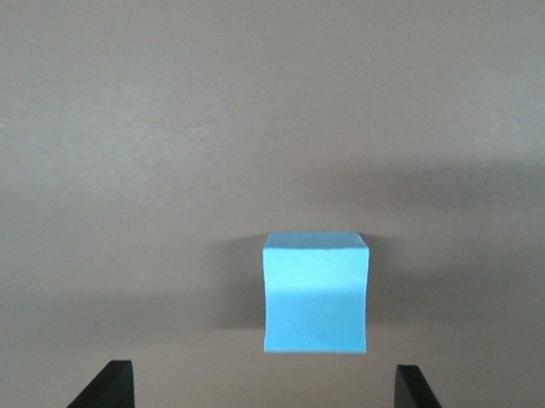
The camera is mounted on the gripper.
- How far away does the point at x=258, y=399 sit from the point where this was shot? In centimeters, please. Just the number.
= 31.3
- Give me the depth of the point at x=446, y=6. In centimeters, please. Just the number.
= 28.4
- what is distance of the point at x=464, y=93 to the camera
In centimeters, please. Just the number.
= 28.8
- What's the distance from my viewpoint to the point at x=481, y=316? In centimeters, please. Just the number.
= 29.9
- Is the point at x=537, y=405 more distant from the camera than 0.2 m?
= Yes
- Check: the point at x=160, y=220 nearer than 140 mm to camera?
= No
